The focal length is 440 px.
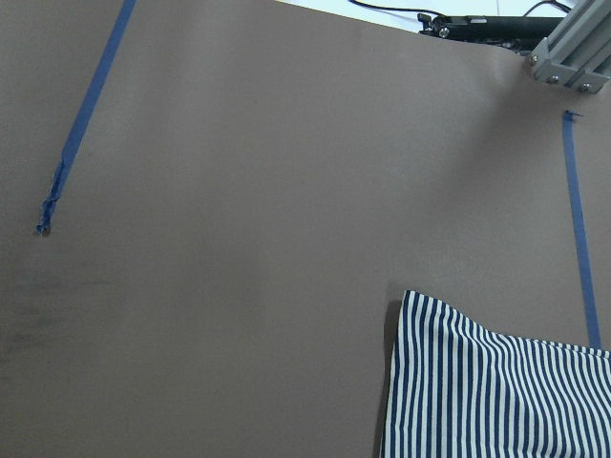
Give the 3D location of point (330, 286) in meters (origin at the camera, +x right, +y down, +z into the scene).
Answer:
(0.017, 0.038, 0.309)

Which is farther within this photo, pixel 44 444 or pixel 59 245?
pixel 59 245

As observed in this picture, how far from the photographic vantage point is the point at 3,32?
347mm

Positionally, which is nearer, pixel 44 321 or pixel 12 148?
pixel 44 321

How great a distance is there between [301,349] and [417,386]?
8.0 cm

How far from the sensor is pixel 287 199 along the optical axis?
0.330m

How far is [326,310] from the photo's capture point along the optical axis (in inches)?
11.89

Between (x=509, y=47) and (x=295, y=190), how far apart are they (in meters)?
0.358

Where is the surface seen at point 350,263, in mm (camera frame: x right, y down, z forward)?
(32, 23, 318)

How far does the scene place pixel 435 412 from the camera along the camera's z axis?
285 mm

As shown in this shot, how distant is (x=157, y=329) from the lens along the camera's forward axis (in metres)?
0.280

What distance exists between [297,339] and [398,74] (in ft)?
0.819

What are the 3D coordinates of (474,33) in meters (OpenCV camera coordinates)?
(0.192, -0.225, 0.504)

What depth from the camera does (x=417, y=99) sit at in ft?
1.268

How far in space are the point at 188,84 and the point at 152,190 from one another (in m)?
0.098

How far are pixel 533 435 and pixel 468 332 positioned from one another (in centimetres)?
7.4

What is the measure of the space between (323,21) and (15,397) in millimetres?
372

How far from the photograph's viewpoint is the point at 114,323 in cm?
27.7

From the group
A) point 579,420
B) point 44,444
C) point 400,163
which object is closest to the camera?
point 44,444

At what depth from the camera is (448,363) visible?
0.980ft

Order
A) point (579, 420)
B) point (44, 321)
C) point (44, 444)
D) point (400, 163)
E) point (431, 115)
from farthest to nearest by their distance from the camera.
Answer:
1. point (431, 115)
2. point (400, 163)
3. point (579, 420)
4. point (44, 321)
5. point (44, 444)

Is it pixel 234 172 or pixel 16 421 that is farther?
pixel 234 172

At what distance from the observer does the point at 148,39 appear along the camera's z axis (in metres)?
0.366
